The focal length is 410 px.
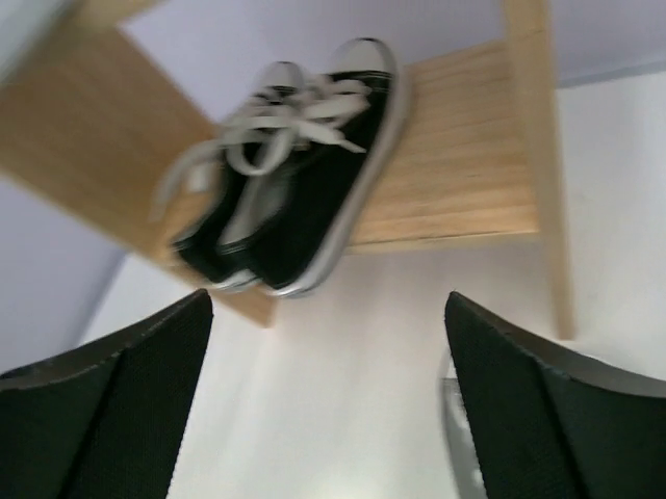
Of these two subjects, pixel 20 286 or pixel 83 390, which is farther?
pixel 20 286

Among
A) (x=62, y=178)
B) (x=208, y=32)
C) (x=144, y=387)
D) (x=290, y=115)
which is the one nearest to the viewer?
(x=144, y=387)

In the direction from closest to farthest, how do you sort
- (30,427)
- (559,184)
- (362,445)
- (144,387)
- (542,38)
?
(30,427), (144,387), (542,38), (559,184), (362,445)

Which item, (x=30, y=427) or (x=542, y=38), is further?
(x=542, y=38)

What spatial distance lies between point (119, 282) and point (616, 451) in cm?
91.9

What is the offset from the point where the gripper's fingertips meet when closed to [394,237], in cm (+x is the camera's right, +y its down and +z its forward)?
(4.7, -2.6, 14.8)

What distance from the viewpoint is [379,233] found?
0.306 m

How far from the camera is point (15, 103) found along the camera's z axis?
12.97 inches

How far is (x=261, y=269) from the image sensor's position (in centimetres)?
27.6

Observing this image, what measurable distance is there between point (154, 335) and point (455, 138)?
280mm

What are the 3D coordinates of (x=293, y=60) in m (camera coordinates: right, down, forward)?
(-0.067, -0.311, 0.670)

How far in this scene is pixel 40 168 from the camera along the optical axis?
0.343 meters

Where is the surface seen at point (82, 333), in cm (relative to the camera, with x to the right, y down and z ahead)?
(-51.1, 17.1, 81.9)

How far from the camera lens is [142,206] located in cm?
42.7

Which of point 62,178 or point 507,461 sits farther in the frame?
point 62,178

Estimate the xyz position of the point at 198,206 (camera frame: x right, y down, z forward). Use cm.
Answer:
(-14.8, -4.6, 44.2)

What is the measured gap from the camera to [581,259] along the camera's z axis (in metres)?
0.437

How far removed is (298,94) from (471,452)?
1.099 feet

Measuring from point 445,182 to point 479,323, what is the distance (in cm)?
20.6

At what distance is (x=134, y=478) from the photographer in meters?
0.093

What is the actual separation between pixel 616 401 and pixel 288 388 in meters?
0.504

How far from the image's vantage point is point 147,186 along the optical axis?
432 mm

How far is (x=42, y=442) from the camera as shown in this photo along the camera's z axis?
6.3 cm

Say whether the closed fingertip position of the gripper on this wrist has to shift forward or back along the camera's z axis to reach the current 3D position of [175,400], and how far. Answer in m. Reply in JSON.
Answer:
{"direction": "back", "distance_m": 0.034}

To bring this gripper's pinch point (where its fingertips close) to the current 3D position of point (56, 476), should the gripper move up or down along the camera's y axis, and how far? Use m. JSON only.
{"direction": "down", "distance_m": 0.021}

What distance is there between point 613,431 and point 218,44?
0.758 m

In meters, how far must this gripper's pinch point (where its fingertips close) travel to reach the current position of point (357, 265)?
0.425
